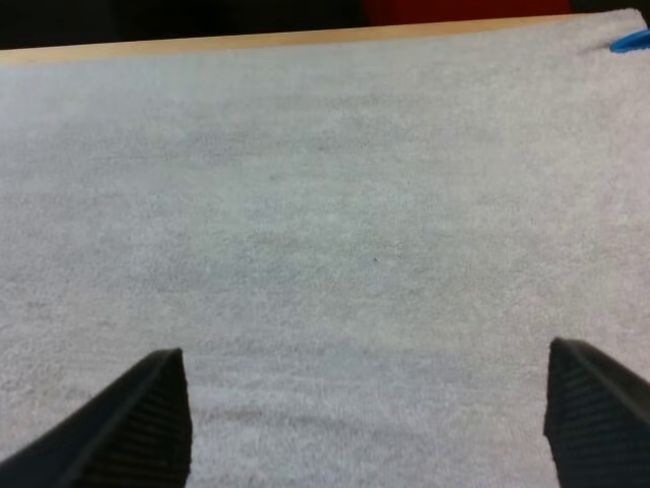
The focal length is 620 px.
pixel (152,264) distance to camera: 46 cm
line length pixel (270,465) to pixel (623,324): 22 cm
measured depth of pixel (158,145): 58 cm
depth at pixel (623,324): 37 cm
